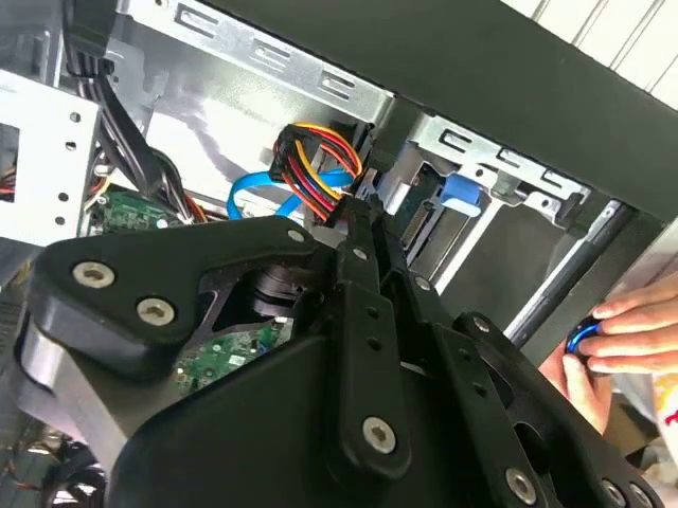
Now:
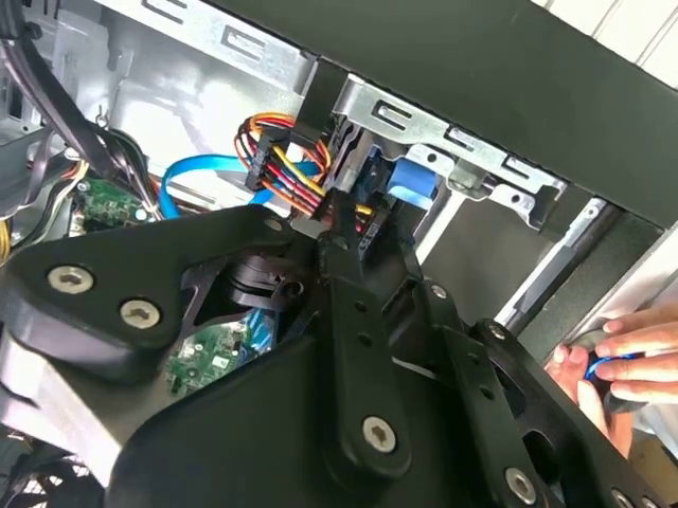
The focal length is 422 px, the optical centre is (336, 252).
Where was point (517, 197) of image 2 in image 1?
[546, 201]
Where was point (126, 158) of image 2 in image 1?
[165, 176]
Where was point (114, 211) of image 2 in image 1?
[134, 222]
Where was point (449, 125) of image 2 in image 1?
[501, 147]
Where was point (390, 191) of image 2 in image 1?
[443, 202]
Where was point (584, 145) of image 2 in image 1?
[608, 159]
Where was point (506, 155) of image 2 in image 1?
[545, 169]
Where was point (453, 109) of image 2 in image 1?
[507, 135]
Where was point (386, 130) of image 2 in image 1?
[448, 153]
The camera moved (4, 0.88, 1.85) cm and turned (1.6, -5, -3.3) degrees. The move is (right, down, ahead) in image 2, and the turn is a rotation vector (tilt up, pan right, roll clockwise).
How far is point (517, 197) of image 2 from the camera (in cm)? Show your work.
Same point in image 1: (546, 201)
Lens distortion: small
Without the rotation = (546, 201) rotated by (-1.6, 5, 3.3) degrees = (596, 225)
Parallax in x = 596 - 517 = 79 px
Pixels from centre = 596 - 336 = 260 px
Depth = (focal length * move right - pixels from centre * move ahead) / parallax = (422 * 4 - 260 * 1.85) / 79 = (1688 - 481) / 79 = 1207 / 79 = 15.3 cm
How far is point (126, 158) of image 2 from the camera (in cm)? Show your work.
Same point in image 1: (165, 176)
Lens distortion: small
Without the rotation = (165, 176) rotated by (-1.6, 5, 3.3) degrees = (211, 182)
Parallax in x = 211 - 126 = 85 px
Pixels from centre = 211 - 336 = -125 px
Depth = (focal length * move right - pixels from centre * move ahead) / parallax = (422 * 4 - (-125) * 1.85) / 85 = (1688 - (-231.25)) / 85 = 1919.25 / 85 = 22.6 cm
